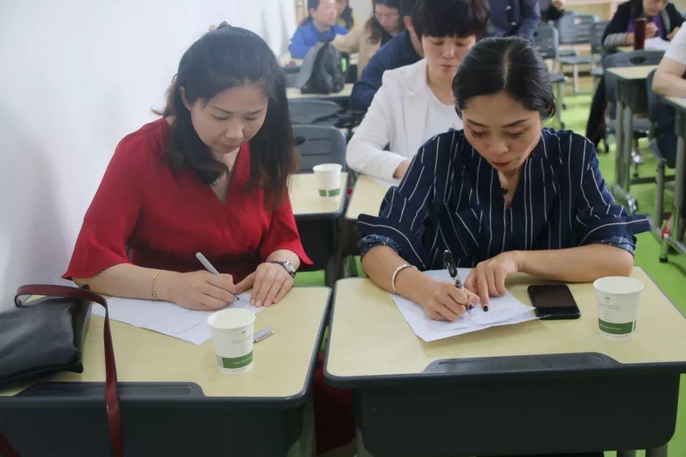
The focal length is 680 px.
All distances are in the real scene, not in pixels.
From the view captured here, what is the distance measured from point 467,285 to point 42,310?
829 mm

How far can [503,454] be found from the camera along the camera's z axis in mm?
1229

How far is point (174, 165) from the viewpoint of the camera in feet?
5.30

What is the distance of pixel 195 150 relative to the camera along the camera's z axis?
1.64 metres

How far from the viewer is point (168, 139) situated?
1656 mm

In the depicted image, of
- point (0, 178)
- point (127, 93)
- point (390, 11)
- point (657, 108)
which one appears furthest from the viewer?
point (390, 11)

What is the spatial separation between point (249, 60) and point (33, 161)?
0.55 meters

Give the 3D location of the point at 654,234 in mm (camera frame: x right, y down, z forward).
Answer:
(1650, 32, 3576)

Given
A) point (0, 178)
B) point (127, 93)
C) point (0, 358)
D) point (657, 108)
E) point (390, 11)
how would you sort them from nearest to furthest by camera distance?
1. point (0, 358)
2. point (0, 178)
3. point (127, 93)
4. point (657, 108)
5. point (390, 11)

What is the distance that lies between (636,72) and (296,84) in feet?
6.91

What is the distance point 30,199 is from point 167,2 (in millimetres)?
1289

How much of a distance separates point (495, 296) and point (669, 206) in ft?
9.93

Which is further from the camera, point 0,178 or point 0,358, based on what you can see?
point 0,178

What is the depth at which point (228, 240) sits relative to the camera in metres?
1.75

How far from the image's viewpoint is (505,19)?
466 centimetres

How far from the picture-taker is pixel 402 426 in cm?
121

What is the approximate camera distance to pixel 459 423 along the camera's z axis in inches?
47.4

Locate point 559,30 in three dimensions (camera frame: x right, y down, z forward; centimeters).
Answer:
(264, -243, 825)

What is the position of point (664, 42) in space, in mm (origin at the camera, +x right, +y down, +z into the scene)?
(2474, -1433, 5191)

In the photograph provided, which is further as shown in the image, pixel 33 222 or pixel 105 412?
pixel 33 222

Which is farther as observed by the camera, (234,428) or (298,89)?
(298,89)

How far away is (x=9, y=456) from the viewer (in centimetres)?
118

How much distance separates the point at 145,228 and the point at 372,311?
653 mm
